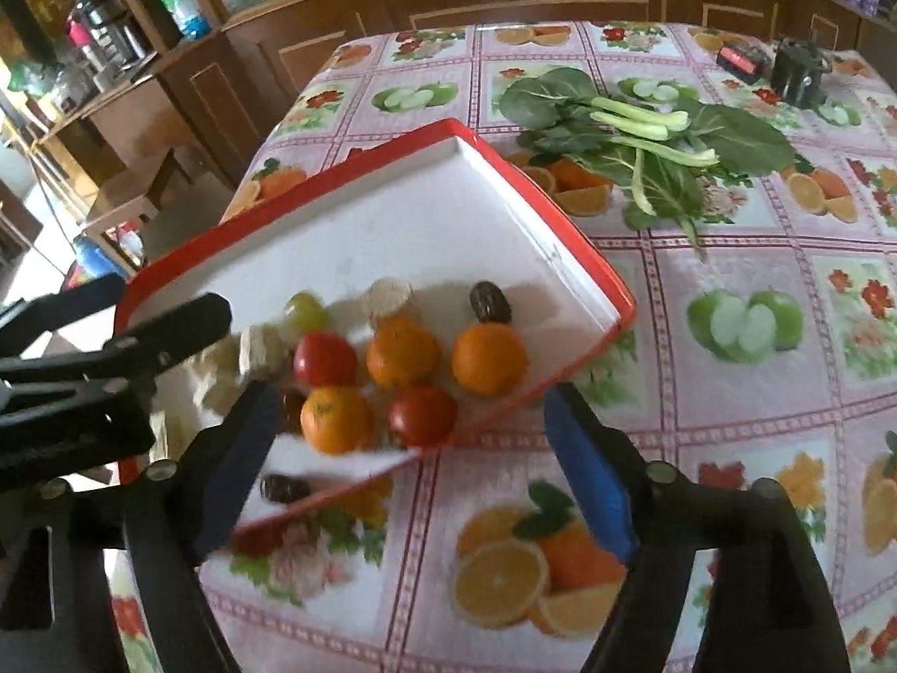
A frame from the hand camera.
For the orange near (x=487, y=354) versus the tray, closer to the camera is the orange.
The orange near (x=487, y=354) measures 35 mm across.
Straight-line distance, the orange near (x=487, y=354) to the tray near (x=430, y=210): 128 mm.
